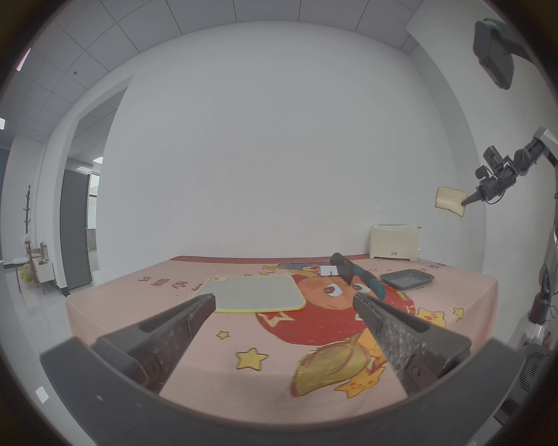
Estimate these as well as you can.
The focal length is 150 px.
Find the real distance, not the image one, between pixel (x=240, y=343) and pixel (x=314, y=237).
0.612m
How far away from the viewer does pixel (x=185, y=156) sit?
0.693m
Kindly provide the distance between pixel (x=185, y=156) and pixel (x=245, y=197).
0.411m
I want to know how far pixel (x=299, y=185) is from pixel (x=354, y=256).
0.455m
Work out whether pixel (x=240, y=343) or pixel (x=314, y=237) is the more distant one.
Pixel (x=314, y=237)
